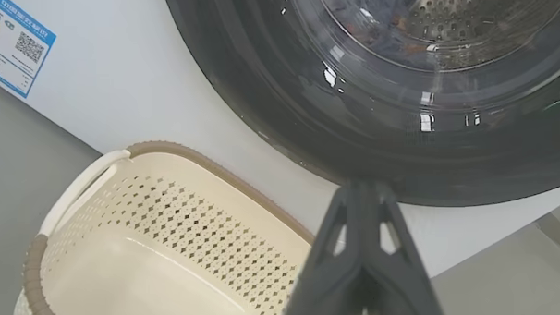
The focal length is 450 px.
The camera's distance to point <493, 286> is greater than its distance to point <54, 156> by 440 mm.
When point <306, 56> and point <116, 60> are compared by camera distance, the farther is point <116, 60>.
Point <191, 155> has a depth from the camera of 521 mm.
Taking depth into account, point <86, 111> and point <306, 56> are 274 mm apart.
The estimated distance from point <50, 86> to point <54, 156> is 86 mm.
